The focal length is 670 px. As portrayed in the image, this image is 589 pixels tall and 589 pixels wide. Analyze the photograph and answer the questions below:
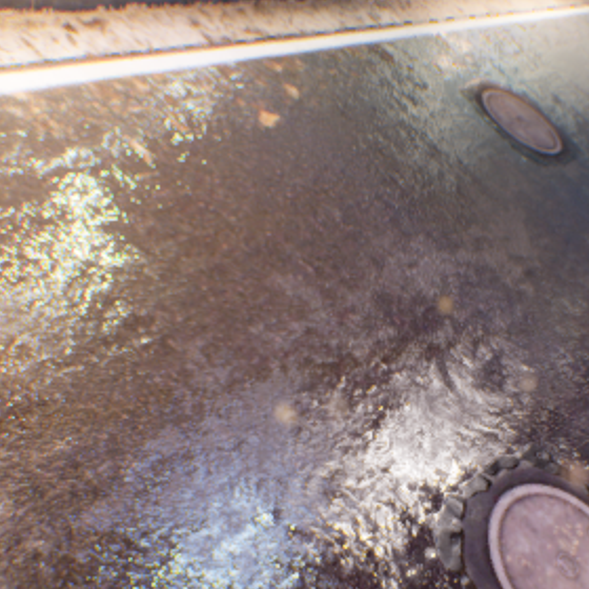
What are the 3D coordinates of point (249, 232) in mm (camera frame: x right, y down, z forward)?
(-237, -335, 4391)

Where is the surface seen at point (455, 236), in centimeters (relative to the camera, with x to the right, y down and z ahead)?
(129, -43, 537)

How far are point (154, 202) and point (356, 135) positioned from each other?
2.20m

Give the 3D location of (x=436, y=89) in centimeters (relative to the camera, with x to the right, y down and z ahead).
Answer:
(150, -200, 726)

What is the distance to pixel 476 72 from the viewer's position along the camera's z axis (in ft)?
26.7

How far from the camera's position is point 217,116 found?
5189mm

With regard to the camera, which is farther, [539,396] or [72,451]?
[539,396]

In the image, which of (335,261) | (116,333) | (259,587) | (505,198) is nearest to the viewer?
(259,587)

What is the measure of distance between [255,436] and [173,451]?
0.41 m

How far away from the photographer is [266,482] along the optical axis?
3086 mm

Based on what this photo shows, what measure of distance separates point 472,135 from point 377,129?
1.29 m

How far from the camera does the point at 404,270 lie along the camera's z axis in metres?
4.76

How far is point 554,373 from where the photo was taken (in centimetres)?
458

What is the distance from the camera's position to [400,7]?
27.6 feet

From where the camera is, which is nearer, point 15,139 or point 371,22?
point 15,139

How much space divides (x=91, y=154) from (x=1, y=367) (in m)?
1.66

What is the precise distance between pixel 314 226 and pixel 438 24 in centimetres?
505

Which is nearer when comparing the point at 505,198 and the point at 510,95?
the point at 505,198

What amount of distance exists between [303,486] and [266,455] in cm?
24

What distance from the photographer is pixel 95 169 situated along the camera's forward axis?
14.0ft

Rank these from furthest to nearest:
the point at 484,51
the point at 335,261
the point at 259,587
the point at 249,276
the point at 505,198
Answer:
1. the point at 484,51
2. the point at 505,198
3. the point at 335,261
4. the point at 249,276
5. the point at 259,587

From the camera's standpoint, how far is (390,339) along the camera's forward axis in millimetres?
4165

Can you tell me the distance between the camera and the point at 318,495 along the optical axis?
3132mm
